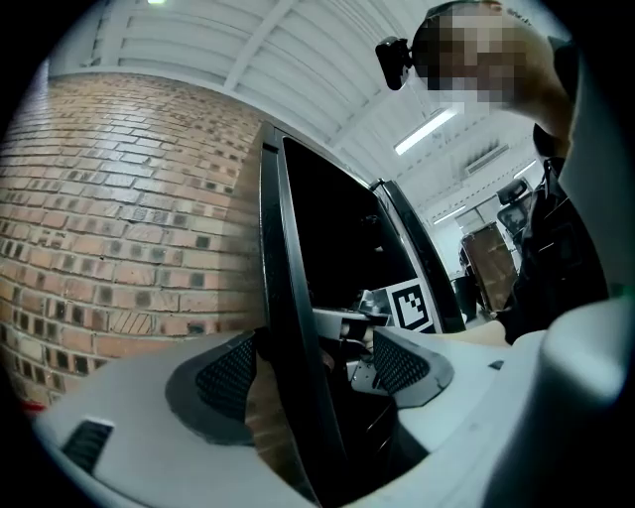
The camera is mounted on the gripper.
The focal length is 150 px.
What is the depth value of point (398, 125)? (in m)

about 1.685 metres

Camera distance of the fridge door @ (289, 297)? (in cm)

about 9.9 centimetres

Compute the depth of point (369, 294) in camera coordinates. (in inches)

about 7.2 inches

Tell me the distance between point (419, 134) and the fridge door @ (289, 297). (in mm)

about 2559 millimetres

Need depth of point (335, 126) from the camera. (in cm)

about 168.9 centimetres

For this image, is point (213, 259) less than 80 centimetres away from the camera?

yes

